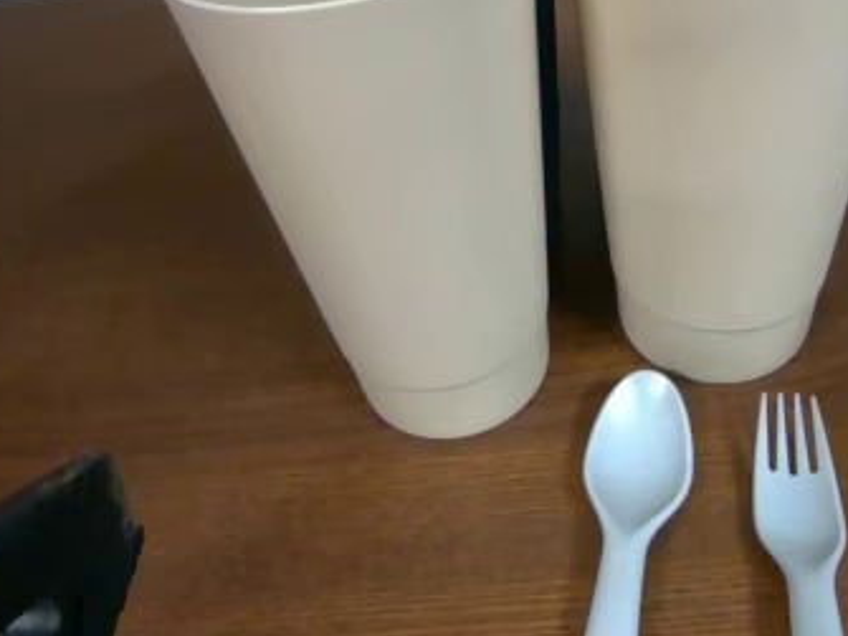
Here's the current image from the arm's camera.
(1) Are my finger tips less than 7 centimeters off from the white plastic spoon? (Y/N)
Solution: N
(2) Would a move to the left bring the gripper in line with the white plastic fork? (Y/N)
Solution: N
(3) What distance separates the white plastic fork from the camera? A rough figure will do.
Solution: Approx. 25 centimeters
